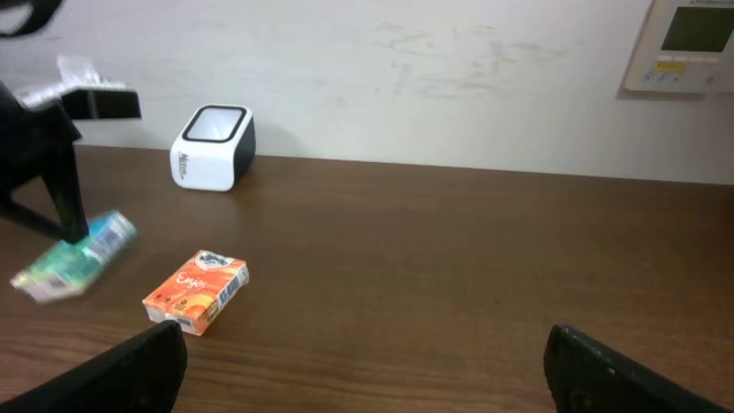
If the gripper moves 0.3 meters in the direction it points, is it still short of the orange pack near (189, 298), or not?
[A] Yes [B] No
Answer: B
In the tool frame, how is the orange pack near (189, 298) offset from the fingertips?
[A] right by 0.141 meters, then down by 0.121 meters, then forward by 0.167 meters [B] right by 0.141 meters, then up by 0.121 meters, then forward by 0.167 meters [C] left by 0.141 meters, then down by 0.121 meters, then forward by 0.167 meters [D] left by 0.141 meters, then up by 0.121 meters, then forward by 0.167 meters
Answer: C
